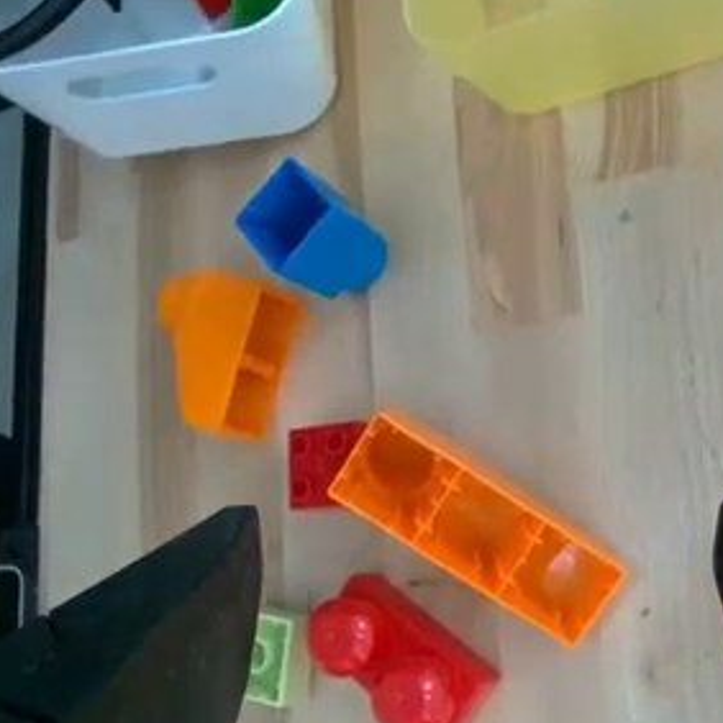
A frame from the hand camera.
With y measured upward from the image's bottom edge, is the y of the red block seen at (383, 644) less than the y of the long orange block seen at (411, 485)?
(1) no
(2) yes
2
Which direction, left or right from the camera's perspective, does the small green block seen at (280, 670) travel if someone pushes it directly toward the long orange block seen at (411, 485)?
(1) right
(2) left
1
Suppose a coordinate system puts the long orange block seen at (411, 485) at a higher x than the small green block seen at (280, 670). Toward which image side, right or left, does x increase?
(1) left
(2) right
2
